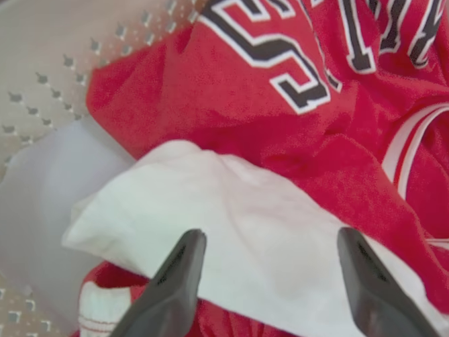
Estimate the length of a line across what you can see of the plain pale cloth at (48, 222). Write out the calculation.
Actual size ≈ 9.6 cm
Edge pixels: (27, 286), (85, 118)
Size in pixels = √((85 - 27)² + (286 - 118)²) = 178 px
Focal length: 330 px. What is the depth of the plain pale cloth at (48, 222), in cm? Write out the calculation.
Distance from the camera = focal length × actual size / size in pixels = 330 × 9.6 / 178 = 17.8 cm
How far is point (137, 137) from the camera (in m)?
0.166
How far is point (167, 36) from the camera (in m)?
0.170
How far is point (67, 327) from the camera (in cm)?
18.1
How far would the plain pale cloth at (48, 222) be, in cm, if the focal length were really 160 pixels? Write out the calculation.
Distance from the camera = focal length × actual size / size in pixels = 160 × 9.6 / 178 = 8.6 cm
